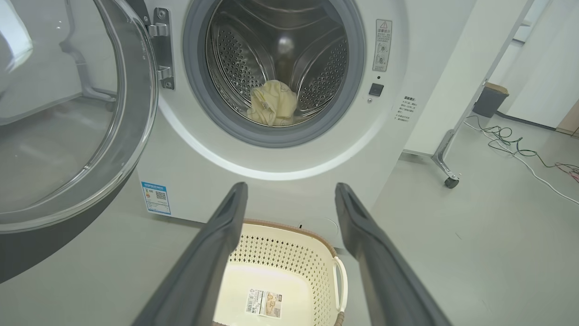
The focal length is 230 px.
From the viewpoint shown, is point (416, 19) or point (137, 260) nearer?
point (416, 19)

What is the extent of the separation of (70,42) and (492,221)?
1.317 m

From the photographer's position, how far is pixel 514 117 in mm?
2636

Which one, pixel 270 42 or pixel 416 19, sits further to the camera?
pixel 270 42

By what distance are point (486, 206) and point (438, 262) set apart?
21.17 inches

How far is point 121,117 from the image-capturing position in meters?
0.321

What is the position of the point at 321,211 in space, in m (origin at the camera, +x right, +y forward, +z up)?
(0.078, 0.557, -0.119)

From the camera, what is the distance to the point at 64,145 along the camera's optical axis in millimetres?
261

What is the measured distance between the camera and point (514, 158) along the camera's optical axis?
155.8 centimetres

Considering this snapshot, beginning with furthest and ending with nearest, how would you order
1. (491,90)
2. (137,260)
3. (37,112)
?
(491,90), (137,260), (37,112)

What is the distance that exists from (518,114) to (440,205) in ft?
9.302

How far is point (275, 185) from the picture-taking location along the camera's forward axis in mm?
525

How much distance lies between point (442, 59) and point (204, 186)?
1.752 feet

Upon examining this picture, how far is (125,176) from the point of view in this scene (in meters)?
0.277

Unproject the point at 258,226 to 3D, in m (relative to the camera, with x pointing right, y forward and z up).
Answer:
(-0.069, 0.521, -0.145)

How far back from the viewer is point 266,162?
0.513 meters

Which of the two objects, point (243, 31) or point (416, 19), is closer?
point (416, 19)

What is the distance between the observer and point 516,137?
2.092 metres

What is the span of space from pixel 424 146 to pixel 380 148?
886mm

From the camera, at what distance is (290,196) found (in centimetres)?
53.9

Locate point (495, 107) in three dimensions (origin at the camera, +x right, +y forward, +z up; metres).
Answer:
(2.445, 2.591, 0.661)

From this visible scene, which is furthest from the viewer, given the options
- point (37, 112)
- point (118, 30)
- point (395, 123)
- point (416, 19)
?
point (395, 123)

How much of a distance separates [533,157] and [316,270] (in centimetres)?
218.9
